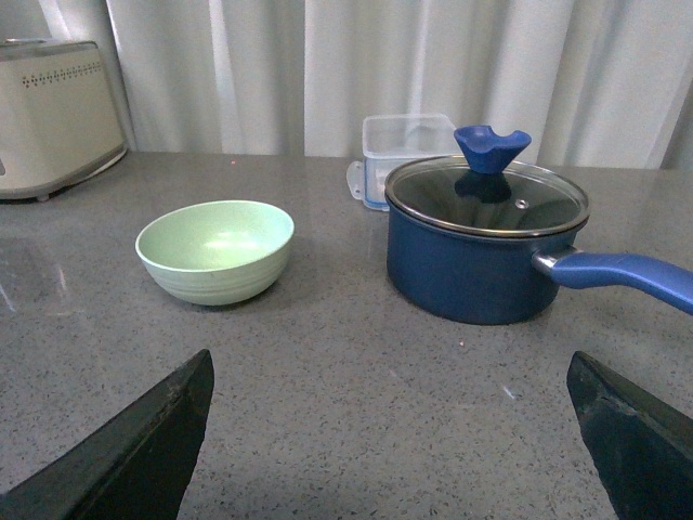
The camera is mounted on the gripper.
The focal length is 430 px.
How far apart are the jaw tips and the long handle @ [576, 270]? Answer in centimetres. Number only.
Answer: 23.2
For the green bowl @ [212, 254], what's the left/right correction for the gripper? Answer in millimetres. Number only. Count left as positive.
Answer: +143
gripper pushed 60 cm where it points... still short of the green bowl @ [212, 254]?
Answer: no
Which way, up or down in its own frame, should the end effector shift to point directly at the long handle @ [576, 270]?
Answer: down
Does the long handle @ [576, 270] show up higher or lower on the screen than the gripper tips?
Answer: higher
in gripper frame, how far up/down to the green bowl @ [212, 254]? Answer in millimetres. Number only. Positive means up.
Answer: -136
